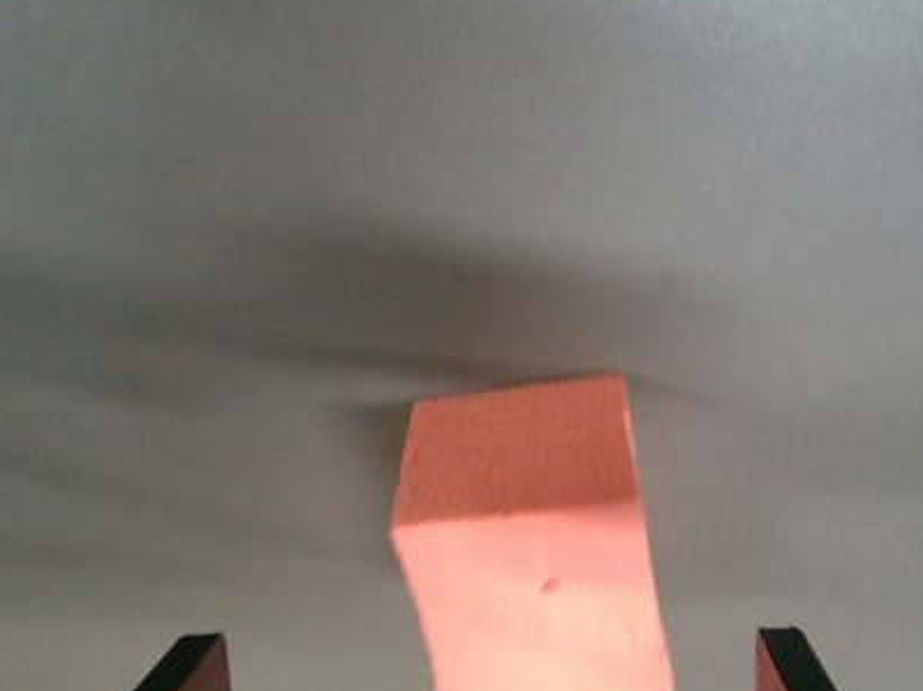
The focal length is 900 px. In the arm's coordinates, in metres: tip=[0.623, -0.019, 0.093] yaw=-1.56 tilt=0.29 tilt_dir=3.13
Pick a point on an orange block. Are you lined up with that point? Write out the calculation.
Orange block: pixel (519, 516)
Where the gripper would land: (507, 486)
Offset right in the image ≈ 0.003 m
Offset up in the image ≈ -0.002 m
Image right, in the arm's axes = (cos(yaw), sin(yaw)) = (cos(-1.56), sin(-1.56)) = (0.011, -1.000)
Image up, in the arm's axes = (-sin(yaw), cos(yaw)) = (1.000, 0.011)
Move = offset right × image right + offset up × image up = 0.003 × (0.011, -1.000) + (-0.002) × (1.000, 0.011) = (-0.002, -0.003) m
New position = tip + move = (0.623, -0.019) + (-0.002, -0.003) = (0.621, -0.022) m
Length of the move = √((-0.002)² + (-0.003)²) = 0.004 m
Lined up (within 0.02 m)? 0.004 < 0.02, so yes
